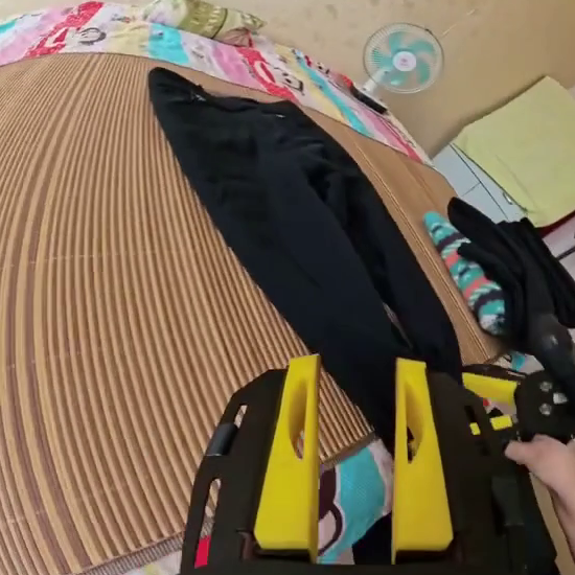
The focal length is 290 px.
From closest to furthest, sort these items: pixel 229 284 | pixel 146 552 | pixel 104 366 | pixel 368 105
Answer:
pixel 146 552, pixel 104 366, pixel 229 284, pixel 368 105

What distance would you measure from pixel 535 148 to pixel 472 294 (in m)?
2.065

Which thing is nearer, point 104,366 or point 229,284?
point 104,366

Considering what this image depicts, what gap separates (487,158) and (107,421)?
8.400ft

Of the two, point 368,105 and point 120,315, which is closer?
point 120,315

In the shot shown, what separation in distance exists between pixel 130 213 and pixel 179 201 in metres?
0.062

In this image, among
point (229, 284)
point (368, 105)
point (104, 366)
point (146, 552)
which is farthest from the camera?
point (368, 105)

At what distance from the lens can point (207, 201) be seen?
35.2cm

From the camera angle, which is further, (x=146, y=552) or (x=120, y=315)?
(x=120, y=315)

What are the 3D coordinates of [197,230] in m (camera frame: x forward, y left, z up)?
(0.326, 0.100, 0.064)

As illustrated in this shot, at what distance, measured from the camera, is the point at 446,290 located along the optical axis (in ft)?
1.848

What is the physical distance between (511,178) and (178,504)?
249.2 cm

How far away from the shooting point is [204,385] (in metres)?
0.224

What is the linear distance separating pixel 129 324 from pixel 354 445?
0.767 ft

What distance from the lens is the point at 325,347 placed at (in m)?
0.293

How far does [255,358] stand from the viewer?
10.23 inches

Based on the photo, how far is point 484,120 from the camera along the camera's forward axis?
6.102 ft

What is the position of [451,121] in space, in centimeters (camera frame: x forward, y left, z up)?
(196.8, -117.0, 140.8)

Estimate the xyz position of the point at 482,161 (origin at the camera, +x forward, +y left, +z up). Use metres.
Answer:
(1.870, -1.388, 1.066)

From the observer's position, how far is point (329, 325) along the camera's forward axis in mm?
300

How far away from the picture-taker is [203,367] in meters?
0.233

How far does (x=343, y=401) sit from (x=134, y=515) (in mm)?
214

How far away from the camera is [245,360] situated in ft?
0.834
